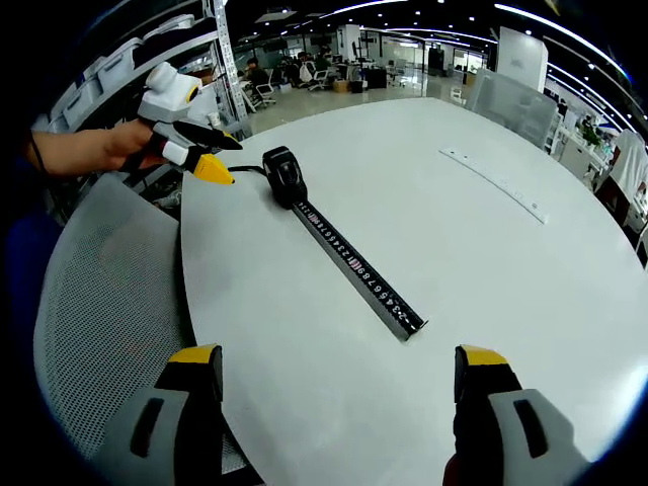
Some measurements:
[request] Tell me the distance from the viewpoint to point (249, 296).
[reply] approximately 245 mm
[request] Point (304, 352) is how far from the camera?
[reply] approximately 200 mm
[request] Give me the range from the camera to point (308, 88).
[reply] approximately 4516 mm
[request] Is point (303, 83) nearer the camera than point (384, 346) is?
[reply] nope
[request] Measure point (249, 296) to point (362, 181), straight line.
[reply] approximately 262 mm
[request] Tell me how far into the scene point (362, 181) sits, measured from the camera.
[reply] approximately 363 mm
[request] Estimate the camera's range to point (256, 197).
[reply] approximately 366 mm
